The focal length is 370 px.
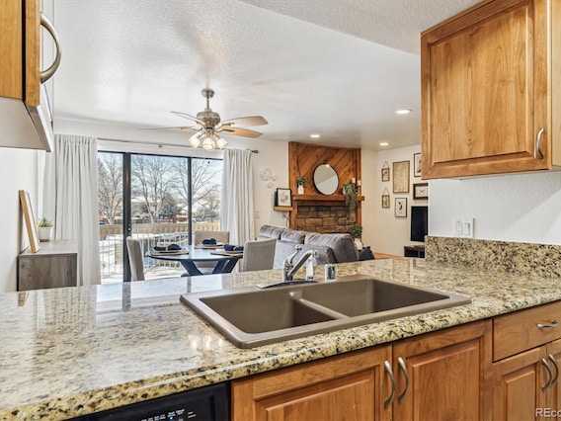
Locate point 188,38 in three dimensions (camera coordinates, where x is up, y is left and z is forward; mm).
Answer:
(1199, 642, 2564)

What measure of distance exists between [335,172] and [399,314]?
6.15m

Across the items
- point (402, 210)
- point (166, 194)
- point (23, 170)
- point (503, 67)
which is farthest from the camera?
point (402, 210)

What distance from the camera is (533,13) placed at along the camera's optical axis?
54.9 inches

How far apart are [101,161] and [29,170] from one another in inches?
83.3

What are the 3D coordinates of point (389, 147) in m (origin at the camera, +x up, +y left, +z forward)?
(1.23, -2.14, 7.19)

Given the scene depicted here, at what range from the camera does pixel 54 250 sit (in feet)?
8.86

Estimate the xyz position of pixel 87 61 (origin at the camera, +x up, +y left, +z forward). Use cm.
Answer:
(119, 155, 297)

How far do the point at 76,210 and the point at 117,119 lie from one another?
1307mm

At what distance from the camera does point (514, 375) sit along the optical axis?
1251mm

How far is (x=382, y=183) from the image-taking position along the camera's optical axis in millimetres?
7491

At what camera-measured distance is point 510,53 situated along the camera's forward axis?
1.46 metres

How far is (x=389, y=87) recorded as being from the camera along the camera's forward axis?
360 centimetres

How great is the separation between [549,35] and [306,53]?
176 centimetres

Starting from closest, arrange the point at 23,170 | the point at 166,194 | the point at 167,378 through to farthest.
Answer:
the point at 167,378
the point at 23,170
the point at 166,194

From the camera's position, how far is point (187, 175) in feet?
19.0

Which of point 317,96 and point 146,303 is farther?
point 317,96

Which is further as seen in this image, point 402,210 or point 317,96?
point 402,210

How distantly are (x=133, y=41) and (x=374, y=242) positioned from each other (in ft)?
19.9

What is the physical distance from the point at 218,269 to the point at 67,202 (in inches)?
95.0

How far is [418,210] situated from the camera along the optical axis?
6.58 metres

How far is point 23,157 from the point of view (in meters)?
2.81
